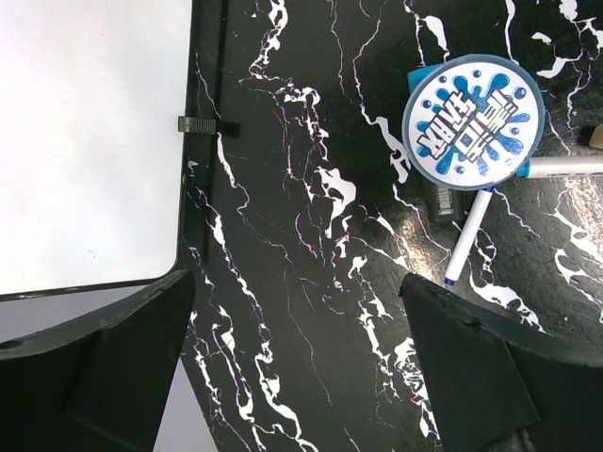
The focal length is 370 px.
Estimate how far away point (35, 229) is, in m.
0.271
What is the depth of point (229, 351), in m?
0.369
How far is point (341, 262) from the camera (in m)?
0.305
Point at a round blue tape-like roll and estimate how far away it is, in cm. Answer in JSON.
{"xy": [474, 115], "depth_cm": 17.6}
